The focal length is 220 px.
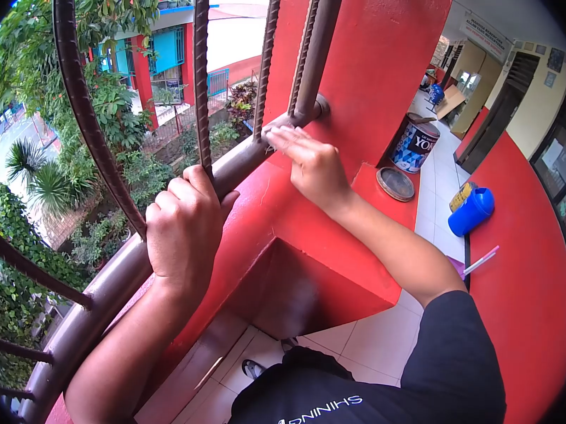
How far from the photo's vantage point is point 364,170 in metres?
0.468

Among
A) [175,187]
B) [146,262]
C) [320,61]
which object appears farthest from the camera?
[320,61]

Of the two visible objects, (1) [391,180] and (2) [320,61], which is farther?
(1) [391,180]

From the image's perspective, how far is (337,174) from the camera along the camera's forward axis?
11.24 inches

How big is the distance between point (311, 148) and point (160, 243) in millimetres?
214

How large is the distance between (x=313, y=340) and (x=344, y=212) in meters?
1.355

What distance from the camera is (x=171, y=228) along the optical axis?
181mm

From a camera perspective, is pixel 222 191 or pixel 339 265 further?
pixel 339 265

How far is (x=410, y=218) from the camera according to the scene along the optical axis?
1.302 ft

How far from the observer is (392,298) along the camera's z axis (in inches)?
11.47

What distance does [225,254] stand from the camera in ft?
0.971

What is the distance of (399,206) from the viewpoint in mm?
417

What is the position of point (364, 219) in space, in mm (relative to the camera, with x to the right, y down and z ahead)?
(114, 10, 291)

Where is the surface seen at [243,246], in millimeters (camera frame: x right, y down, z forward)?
(-57, 49, 309)

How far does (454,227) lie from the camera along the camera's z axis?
2.054 meters

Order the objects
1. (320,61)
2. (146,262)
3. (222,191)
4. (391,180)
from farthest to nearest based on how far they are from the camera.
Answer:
(391,180)
(320,61)
(222,191)
(146,262)

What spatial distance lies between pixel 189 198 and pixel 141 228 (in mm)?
57

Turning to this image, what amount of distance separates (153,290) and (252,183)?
256 mm

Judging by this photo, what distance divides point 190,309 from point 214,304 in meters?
0.069

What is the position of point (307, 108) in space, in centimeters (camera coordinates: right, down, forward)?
(4.8, -19.5, 37.8)

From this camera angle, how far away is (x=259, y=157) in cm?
29.8

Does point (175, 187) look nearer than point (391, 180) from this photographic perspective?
Yes

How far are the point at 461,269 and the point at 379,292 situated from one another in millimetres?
2480
